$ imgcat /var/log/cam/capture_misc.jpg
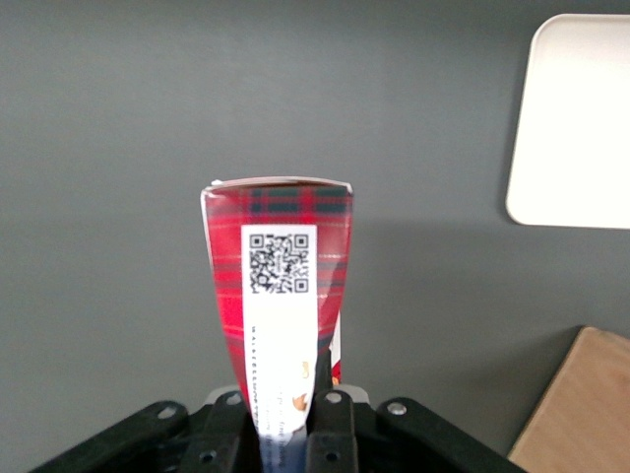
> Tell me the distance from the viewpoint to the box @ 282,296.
9.6 cm, roughly.
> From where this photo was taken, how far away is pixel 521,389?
It's 60.5 cm away.
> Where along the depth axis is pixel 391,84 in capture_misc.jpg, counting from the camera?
Estimated at 49.9 cm.
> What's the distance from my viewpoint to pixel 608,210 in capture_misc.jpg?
Looks like 52.8 cm.
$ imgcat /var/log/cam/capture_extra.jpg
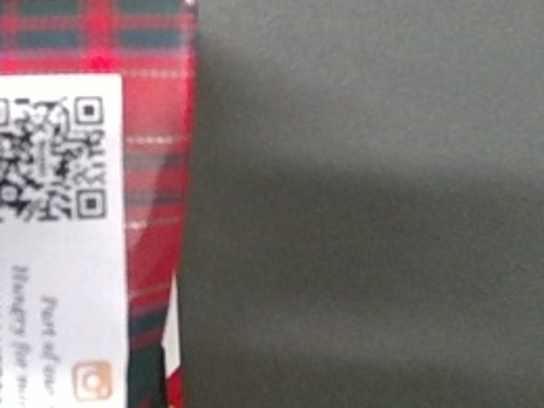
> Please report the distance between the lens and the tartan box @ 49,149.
Looks like 9.5 cm.
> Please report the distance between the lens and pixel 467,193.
I'd estimate 20.5 cm.
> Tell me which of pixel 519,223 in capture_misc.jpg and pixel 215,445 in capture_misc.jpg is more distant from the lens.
Pixel 519,223 in capture_misc.jpg sits farther back.
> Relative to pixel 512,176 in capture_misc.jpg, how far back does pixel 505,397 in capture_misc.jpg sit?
About 8.7 cm further away.
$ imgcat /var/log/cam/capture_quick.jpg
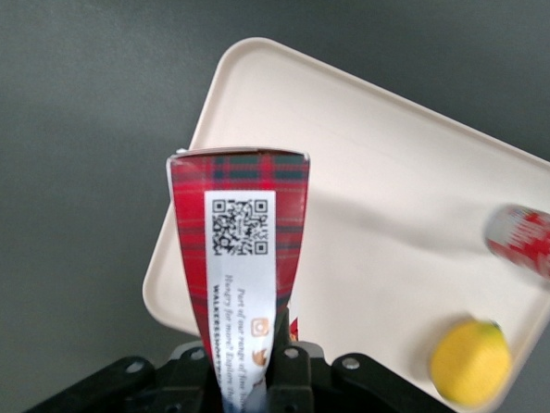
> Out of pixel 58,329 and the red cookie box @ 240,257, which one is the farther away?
Pixel 58,329 sits farther back.
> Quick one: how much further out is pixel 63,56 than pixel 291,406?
Around 20.4 cm, I think.
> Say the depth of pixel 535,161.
I'd estimate 32.8 cm.
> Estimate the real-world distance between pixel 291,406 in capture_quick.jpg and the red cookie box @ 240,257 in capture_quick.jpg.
Close to 3.8 cm.
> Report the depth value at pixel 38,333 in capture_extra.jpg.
Roughly 10.0 cm.
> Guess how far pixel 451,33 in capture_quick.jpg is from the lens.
Its depth is about 30.5 cm.
